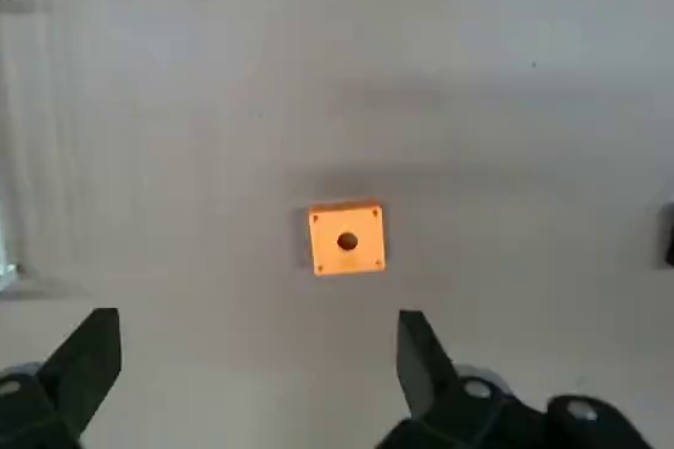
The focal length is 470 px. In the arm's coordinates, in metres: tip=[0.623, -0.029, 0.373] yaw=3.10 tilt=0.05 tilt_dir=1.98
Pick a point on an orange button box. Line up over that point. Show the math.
Orange button box: at (347, 240)
Going straight down, the gripper lands at: (278, 153)
Gap right in the picture: about 0.075 m
Gap up in the picture: about -0.093 m
Picture right, in the arm's axes = (cos(yaw), sin(yaw)) = (cos(3.10), sin(3.10)) = (-0.999, 0.042)
Picture up, in the arm's axes = (-sin(yaw), cos(yaw)) = (-0.042, -0.999)
Move = gap right * picture right + gap up * picture up = 0.075 * (-0.999, 0.042) + (-0.093) * (-0.042, -0.999) = (-0.071, 0.096) m
Target = tip + move = (0.623, -0.029) + (-0.071, 0.096) = (0.552, 0.067) m
Distance to move = sqrt((-0.071)^2 + 0.096^2) = 0.119 m
Already lined up (within 0.02 m)? 0.119 >= 0.02, so no
